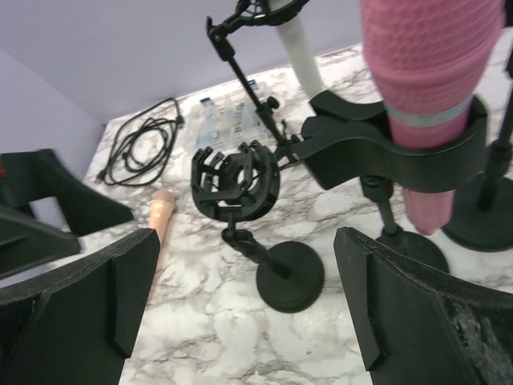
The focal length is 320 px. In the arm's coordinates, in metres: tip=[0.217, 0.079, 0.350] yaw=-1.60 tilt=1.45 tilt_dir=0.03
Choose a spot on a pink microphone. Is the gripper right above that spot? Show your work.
Pink microphone: pixel (428, 47)
Where the gripper would land: (366, 335)
Offset right in the picture ≈ 0.088 m
Offset up in the picture ≈ 0.029 m
Picture right, in the arm's axes = (cos(yaw), sin(yaw)) = (cos(-1.60), sin(-1.60)) = (-0.029, -1.000)
Picture up, in the arm's axes = (-sin(yaw), cos(yaw)) = (1.000, -0.029)
Move = offset right · picture right + offset up · picture up = 0.088 · (-0.029, -1.000) + 0.029 · (1.000, -0.029) = (0.026, -0.089) m
Goal = tip + move = (0.217, 0.079) + (0.026, -0.089) = (0.243, -0.010) m
Length of the move = √(0.026² + (-0.089)²) = 0.093 m
Lined up (within 0.02 m)? 0.093 ≥ 0.02, so no
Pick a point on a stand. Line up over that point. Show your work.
Stand: pixel (479, 226)
Where the gripper would land: (366, 335)
Offset right in the picture ≈ 0.165 m
Offset up in the picture ≈ 0.112 m
Picture right, in the arm's axes = (cos(yaw), sin(yaw)) = (cos(-1.60), sin(-1.60)) = (-0.029, -1.000)
Picture up, in the arm's axes = (-sin(yaw), cos(yaw)) = (1.000, -0.029)
Move = offset right · picture right + offset up · picture up = 0.165 · (-0.029, -1.000) + 0.112 · (1.000, -0.029) = (0.107, -0.168) m
Goal = tip + move = (0.217, 0.079) + (0.107, -0.168) = (0.324, -0.089) m
Length of the move = √(0.107² + (-0.168)²) = 0.199 m
Lined up already (within 0.02 m)? 0.199 ≥ 0.02, so no
